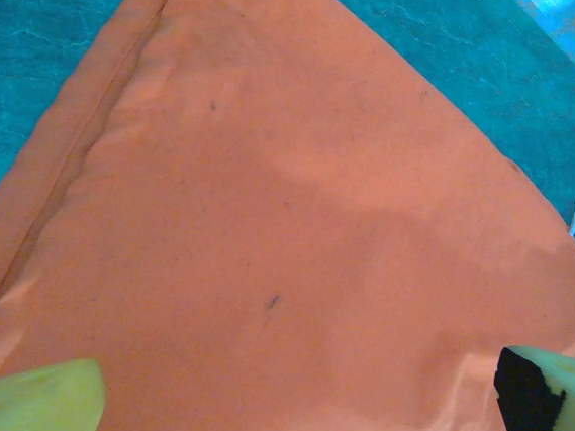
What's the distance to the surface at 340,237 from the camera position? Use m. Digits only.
0.251

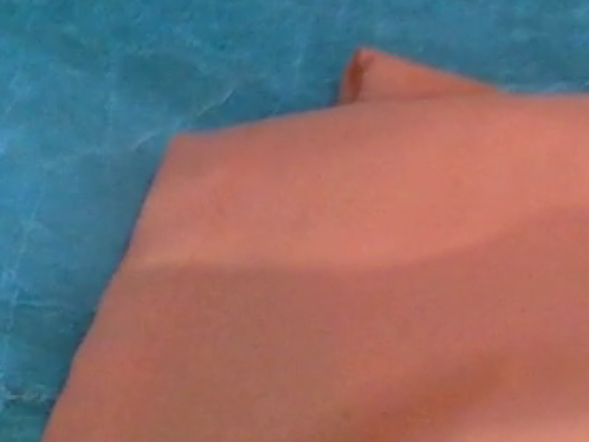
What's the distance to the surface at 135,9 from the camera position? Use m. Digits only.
0.215

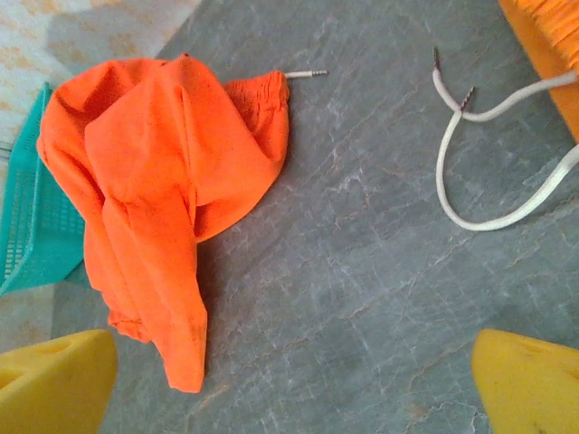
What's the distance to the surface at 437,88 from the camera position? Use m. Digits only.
0.238

